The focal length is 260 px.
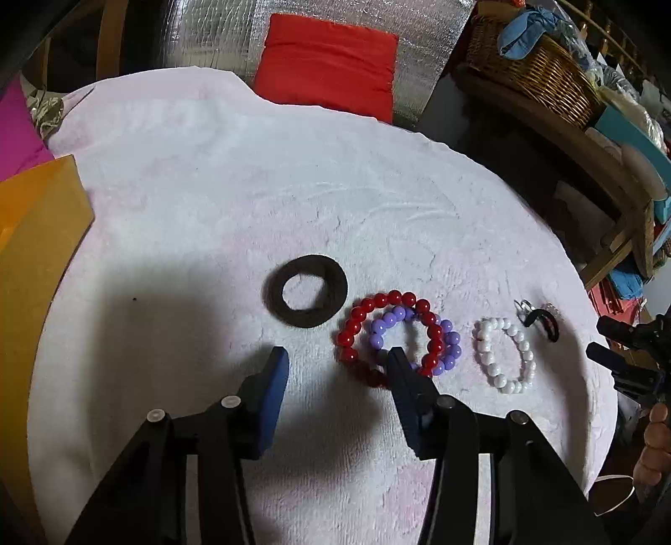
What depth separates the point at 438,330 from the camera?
0.145 meters

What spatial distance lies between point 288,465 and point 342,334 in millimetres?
72

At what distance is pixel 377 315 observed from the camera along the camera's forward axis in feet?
0.493

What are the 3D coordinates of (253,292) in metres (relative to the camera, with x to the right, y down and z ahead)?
(-0.045, 0.002, 0.140)

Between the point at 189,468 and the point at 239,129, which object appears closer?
the point at 189,468

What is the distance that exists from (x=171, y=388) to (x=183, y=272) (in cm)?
7.0

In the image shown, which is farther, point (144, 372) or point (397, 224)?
point (397, 224)

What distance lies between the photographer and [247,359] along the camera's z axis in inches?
4.64

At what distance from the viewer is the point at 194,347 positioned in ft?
0.374

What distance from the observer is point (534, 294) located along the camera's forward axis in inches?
8.97

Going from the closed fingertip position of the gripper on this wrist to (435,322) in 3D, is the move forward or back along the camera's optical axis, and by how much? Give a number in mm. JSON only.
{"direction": "forward", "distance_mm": 20}

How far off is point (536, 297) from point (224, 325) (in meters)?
0.301

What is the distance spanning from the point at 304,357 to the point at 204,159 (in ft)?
0.708

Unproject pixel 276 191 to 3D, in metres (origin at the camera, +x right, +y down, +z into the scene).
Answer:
(-0.048, -0.080, 0.198)

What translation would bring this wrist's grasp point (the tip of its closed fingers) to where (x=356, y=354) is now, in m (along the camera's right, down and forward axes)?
(0.011, -0.001, 0.000)

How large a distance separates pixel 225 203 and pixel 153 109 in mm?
326

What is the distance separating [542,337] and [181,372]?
0.291 m

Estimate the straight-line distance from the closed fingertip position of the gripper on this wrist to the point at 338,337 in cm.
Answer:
1.0

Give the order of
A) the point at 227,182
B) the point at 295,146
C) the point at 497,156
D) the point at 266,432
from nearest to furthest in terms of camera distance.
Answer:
1. the point at 266,432
2. the point at 227,182
3. the point at 295,146
4. the point at 497,156

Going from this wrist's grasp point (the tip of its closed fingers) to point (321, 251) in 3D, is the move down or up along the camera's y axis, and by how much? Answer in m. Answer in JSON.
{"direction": "up", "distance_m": 0.059}

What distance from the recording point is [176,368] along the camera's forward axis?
105mm

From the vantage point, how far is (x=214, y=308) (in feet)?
0.423

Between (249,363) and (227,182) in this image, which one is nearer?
(249,363)

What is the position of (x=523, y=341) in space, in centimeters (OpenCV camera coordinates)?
(15.5, 4.4, 16.8)

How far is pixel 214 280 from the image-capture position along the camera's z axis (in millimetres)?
138

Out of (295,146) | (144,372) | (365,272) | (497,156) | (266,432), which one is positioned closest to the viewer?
(266,432)

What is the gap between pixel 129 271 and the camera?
0.125 meters
